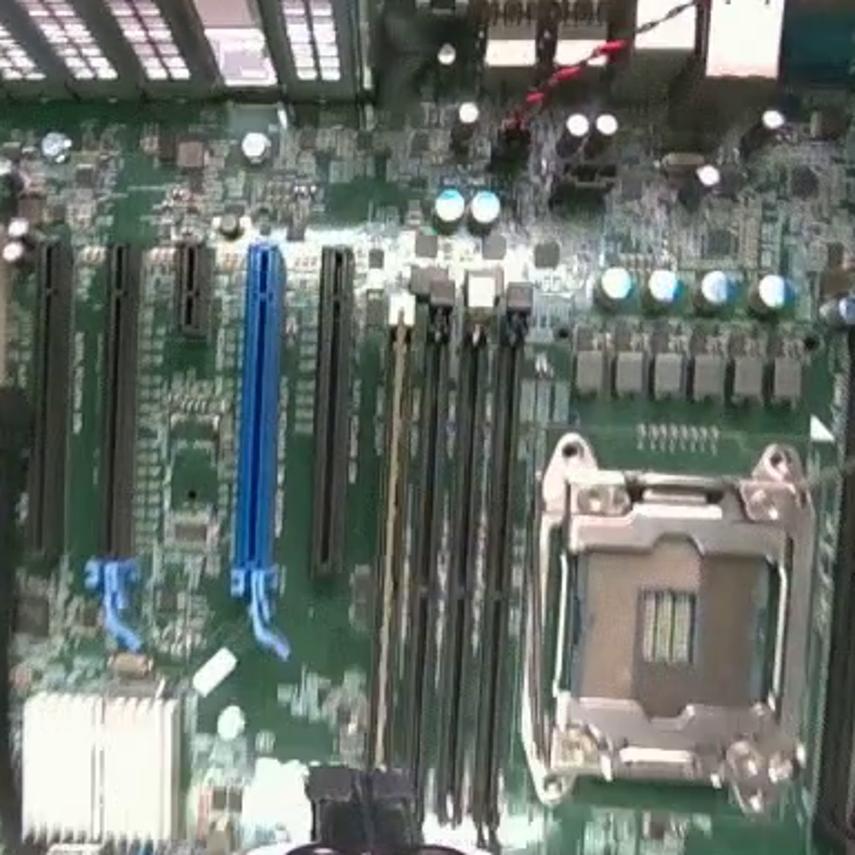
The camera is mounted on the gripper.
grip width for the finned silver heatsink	45 mm.
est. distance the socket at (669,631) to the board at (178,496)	143 mm.
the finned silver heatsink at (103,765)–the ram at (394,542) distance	104 mm.
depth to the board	254 mm.
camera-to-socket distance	241 mm.
